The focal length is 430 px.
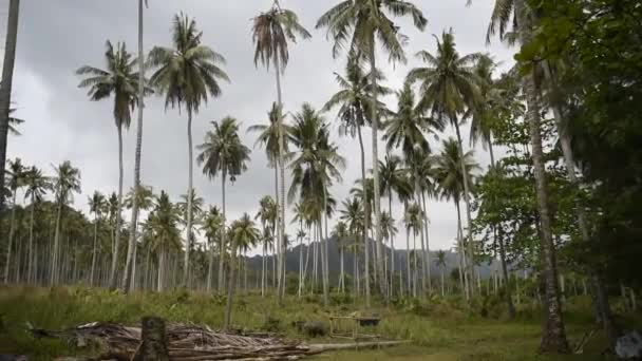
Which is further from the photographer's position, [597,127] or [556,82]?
[556,82]

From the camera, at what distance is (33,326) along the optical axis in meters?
9.61

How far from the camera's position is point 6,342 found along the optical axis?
8.14 metres

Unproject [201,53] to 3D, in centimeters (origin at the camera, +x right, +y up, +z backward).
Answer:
(-778, 826, -2814)

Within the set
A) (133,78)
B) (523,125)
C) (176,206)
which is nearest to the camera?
(523,125)

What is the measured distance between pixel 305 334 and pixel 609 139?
1022 cm

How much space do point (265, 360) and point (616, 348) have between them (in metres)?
7.22

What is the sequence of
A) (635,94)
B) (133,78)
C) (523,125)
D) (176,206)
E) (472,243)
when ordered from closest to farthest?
(635,94), (523,125), (472,243), (133,78), (176,206)

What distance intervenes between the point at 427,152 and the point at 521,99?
1094cm

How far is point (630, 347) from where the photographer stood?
8.43 meters

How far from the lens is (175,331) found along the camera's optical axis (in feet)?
32.3

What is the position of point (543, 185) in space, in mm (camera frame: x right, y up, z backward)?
(5668, -121, -11055)

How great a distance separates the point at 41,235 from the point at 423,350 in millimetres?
64321

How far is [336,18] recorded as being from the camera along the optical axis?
73.0 ft

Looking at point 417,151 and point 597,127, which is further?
point 417,151

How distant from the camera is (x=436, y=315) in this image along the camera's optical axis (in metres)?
22.5

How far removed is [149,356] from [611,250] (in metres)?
8.98

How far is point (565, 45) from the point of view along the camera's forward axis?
272cm

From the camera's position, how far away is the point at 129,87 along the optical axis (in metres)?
27.8

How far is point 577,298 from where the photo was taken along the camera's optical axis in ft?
91.6

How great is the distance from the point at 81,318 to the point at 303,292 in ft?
137

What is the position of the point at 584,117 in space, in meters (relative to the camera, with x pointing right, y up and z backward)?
(5.07, 1.21, -8.34)

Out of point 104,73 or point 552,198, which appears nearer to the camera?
point 552,198
